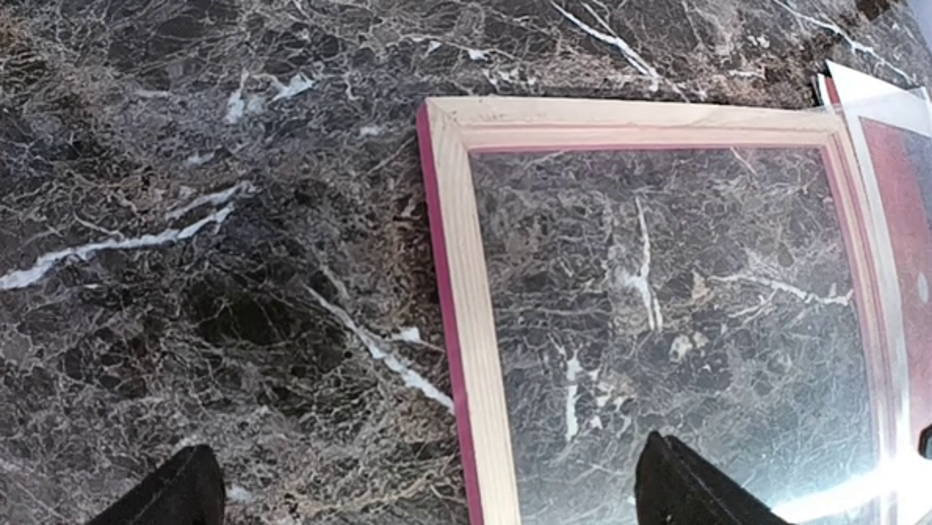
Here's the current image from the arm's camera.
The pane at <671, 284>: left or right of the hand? Right.
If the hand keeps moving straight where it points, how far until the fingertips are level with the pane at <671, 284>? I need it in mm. ~156 millimetres.
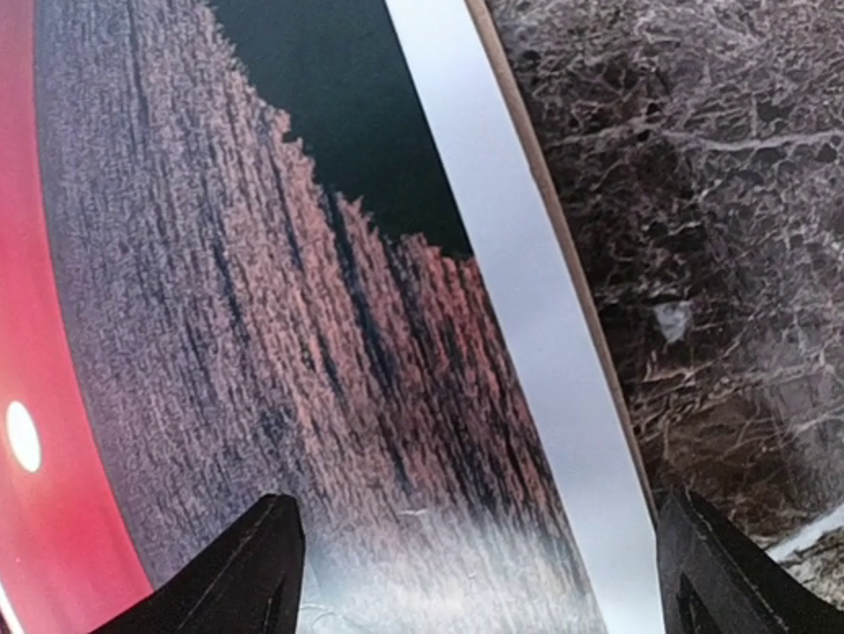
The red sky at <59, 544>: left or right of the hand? Left.
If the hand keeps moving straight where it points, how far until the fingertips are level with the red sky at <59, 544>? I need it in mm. ~20 millimetres.
